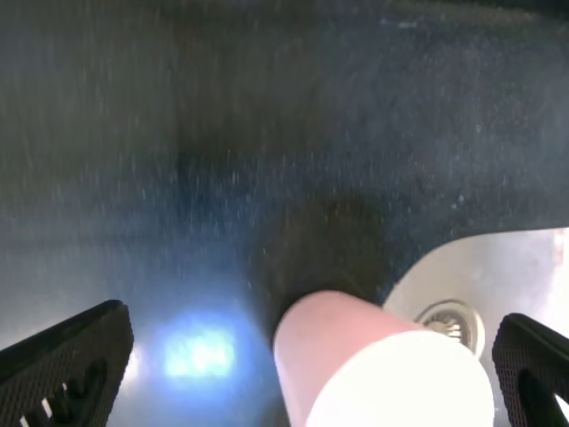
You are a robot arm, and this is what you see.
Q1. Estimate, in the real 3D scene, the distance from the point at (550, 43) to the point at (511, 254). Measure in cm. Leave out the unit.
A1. 15.1

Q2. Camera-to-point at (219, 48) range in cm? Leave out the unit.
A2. 19.1

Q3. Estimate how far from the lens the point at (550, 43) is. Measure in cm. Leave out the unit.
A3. 26.3

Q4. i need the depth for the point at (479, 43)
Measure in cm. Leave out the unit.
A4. 24.4

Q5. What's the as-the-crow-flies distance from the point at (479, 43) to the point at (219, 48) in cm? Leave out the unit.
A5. 16.9

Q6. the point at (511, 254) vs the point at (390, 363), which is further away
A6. point at (511, 254)

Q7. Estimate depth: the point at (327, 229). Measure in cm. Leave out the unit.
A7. 21.7

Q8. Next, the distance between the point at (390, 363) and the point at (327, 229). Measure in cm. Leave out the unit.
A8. 9.5

